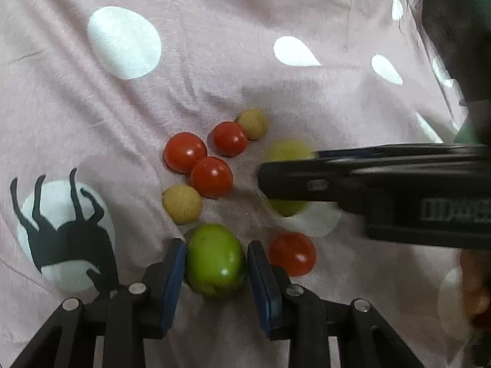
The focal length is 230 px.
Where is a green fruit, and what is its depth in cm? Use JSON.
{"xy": [215, 262], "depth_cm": 10.1}
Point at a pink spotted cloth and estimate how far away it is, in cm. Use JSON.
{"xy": [85, 55], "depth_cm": 12.9}
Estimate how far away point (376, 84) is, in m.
0.193
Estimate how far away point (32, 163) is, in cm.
11.2
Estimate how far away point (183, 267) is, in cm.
10.7
